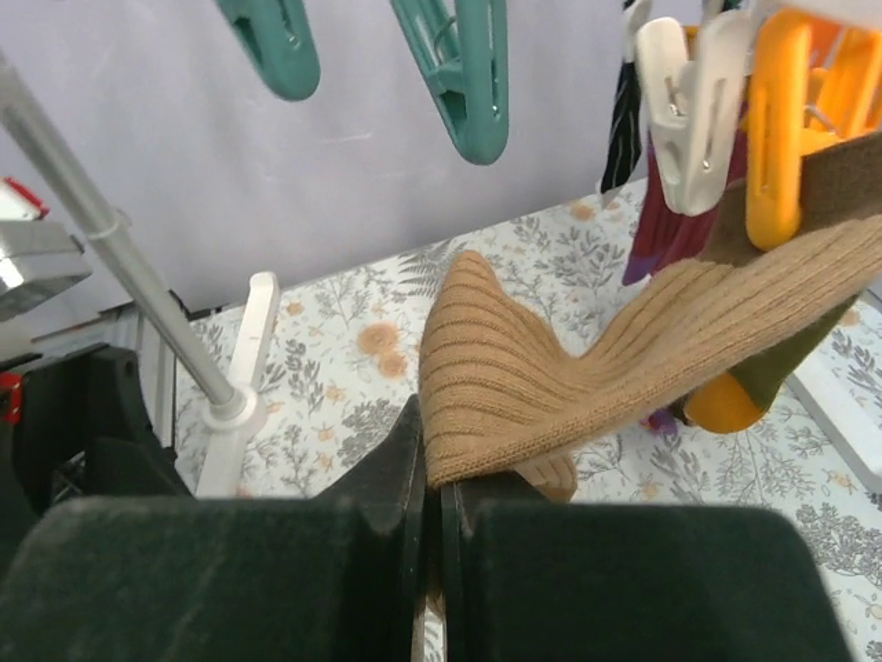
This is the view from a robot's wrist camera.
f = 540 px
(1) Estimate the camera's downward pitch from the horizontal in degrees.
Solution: 50 deg
